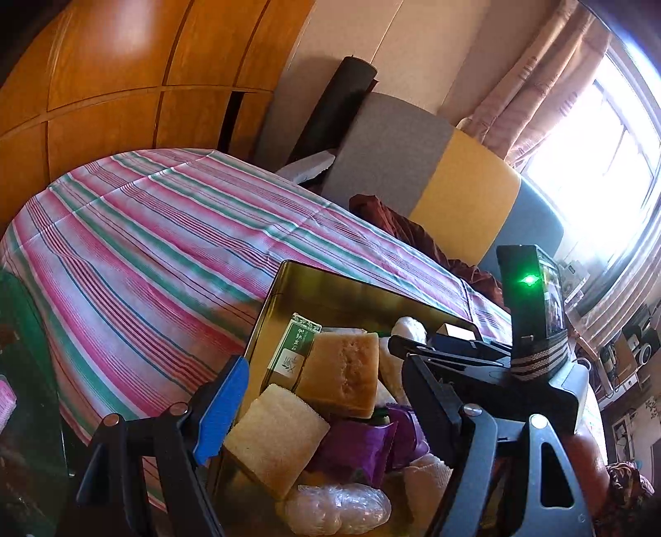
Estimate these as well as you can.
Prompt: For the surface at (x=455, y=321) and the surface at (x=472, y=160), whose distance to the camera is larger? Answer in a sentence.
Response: The surface at (x=472, y=160) is further away.

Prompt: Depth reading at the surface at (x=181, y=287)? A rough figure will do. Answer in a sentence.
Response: The camera is 25 centimetres from the surface at (x=181, y=287).

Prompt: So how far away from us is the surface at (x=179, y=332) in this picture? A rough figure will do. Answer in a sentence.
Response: It's roughly 22 centimetres from the lens.

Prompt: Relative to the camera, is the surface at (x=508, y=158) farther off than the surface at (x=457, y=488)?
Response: Yep

